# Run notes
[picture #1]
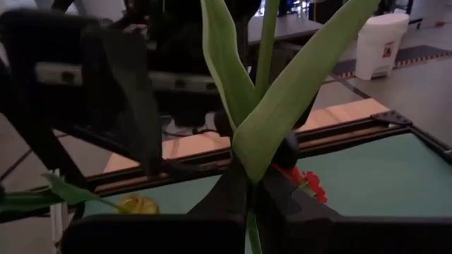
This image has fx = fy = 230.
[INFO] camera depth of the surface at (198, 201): 434 millimetres.
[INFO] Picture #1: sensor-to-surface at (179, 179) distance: 482 millimetres.
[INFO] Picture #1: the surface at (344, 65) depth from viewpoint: 2998 millimetres.
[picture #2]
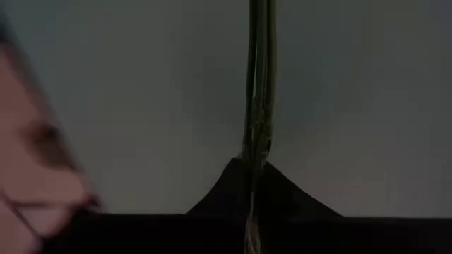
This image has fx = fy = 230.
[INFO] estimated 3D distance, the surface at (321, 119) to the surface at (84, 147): 123 millimetres.
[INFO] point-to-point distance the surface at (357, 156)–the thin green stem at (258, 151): 46 millimetres.
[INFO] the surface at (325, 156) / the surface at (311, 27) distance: 59 millimetres.
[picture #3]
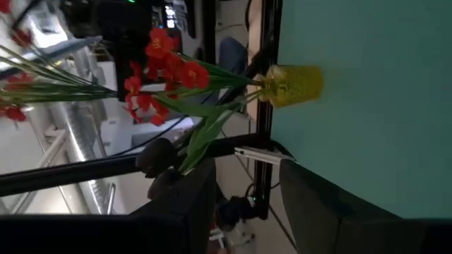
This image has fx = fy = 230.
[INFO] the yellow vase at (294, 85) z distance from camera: 358 millimetres.
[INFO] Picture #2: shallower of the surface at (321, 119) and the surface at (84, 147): The surface at (321, 119).
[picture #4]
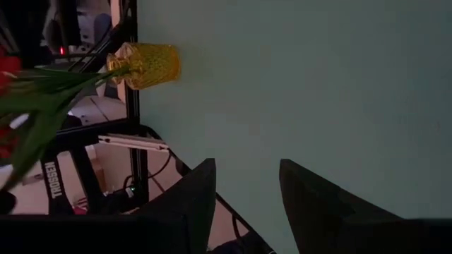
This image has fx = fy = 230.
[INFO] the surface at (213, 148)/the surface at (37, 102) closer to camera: The surface at (37, 102).
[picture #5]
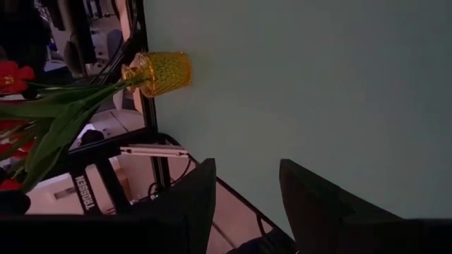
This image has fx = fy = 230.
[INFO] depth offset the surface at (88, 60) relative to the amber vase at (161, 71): 486 millimetres.
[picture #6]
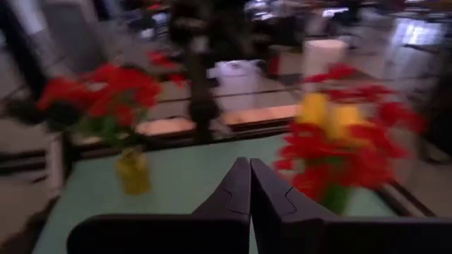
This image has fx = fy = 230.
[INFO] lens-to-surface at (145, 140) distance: 634 millimetres.
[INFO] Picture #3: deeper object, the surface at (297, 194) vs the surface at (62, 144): The surface at (62, 144).
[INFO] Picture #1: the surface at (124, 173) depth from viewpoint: 519 millimetres.
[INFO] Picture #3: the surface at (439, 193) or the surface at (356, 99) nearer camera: The surface at (439, 193).
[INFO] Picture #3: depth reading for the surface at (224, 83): 334 millimetres.
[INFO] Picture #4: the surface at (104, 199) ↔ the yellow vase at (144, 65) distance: 424 millimetres.
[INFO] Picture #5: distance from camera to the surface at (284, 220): 315 millimetres.
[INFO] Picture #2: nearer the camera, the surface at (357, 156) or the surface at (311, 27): The surface at (311, 27).
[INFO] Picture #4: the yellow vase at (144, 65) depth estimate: 334 millimetres.
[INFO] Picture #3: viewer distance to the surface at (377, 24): 271 millimetres.
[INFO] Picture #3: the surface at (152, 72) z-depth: 265 millimetres.
